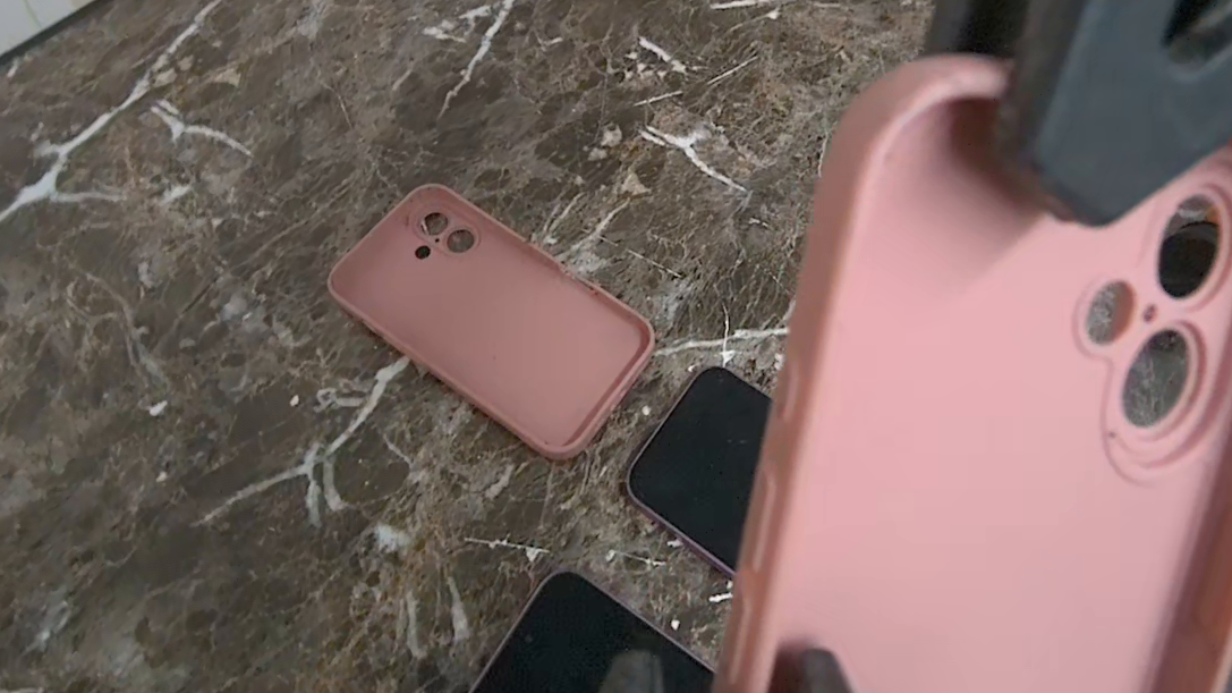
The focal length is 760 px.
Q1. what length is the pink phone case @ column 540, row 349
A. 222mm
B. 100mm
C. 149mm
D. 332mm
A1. C. 149mm

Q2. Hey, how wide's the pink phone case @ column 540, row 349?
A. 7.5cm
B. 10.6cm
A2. A. 7.5cm

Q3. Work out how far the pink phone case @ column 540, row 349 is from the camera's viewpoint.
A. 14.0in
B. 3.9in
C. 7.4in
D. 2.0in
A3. A. 14.0in

